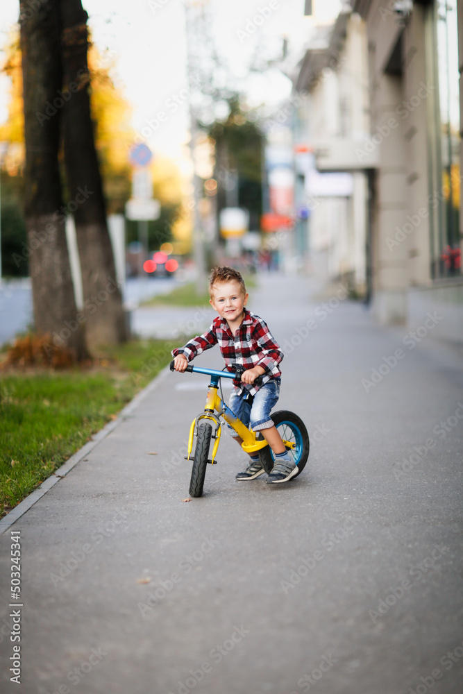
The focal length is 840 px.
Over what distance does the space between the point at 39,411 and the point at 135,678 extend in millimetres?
5718

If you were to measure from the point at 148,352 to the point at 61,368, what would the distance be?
2.54 m

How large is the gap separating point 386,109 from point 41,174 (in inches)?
407

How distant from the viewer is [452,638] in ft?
10.6

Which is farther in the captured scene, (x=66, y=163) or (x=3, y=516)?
(x=66, y=163)

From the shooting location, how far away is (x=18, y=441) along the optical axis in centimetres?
700

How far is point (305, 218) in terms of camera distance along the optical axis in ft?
190

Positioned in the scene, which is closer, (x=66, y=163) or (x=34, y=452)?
(x=34, y=452)

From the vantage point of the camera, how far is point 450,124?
1423 centimetres

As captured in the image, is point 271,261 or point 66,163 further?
point 271,261

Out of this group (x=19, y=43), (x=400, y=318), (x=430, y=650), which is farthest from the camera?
(x=400, y=318)

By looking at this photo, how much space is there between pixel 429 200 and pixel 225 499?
39.8ft

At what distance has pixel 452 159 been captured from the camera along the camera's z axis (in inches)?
566

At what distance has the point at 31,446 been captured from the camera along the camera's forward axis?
6785 mm

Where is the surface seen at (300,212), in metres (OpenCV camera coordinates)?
(4.56, -8.88, 55.34)

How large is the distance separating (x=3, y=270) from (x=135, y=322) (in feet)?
140

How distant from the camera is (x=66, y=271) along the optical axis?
11812 mm

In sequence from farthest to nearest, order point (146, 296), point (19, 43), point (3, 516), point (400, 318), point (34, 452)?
point (146, 296), point (400, 318), point (19, 43), point (34, 452), point (3, 516)

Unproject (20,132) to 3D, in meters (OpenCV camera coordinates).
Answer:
(-5.58, -5.66, 22.25)

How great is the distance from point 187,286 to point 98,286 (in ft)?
79.2

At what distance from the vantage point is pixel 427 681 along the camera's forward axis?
293 centimetres

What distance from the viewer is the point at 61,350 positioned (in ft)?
38.0

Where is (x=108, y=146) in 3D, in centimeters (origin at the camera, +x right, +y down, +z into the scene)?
(-552, -900, 3784)
